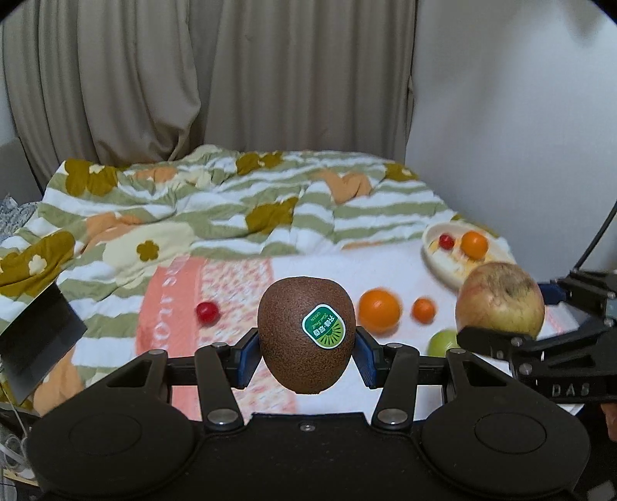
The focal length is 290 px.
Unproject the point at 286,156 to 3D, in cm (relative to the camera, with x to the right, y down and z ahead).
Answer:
(-10.5, -51.3, 124.7)

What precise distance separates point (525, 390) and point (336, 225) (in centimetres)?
86.8

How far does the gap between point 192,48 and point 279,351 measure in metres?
1.435

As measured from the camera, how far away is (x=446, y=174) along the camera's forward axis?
47.38 inches

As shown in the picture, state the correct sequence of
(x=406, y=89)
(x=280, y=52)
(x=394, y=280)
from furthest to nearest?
1. (x=406, y=89)
2. (x=280, y=52)
3. (x=394, y=280)

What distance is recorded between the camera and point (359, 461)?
1.86 inches

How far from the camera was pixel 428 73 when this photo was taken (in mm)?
1098

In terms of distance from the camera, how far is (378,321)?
35.0 cm

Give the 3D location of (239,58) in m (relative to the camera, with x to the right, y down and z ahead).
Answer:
(-0.334, -1.000, 1.072)

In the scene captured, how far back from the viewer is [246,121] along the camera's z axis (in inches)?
52.55

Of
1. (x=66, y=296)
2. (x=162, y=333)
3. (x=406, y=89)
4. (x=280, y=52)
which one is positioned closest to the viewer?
(x=162, y=333)

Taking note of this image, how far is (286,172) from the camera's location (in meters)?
1.159

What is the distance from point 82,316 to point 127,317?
0.523 feet

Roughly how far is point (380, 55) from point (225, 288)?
1.461 meters

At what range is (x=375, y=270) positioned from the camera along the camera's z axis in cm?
46.3

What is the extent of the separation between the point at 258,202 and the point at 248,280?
60.0 cm

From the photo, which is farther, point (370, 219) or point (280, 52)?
point (280, 52)

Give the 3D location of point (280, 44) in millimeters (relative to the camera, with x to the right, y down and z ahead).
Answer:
(-139, -1084, 1078)

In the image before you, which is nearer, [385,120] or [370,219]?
[370,219]

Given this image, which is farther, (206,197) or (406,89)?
(406,89)

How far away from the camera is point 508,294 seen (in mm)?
151

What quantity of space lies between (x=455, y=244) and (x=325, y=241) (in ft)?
1.204

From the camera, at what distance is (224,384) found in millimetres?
79
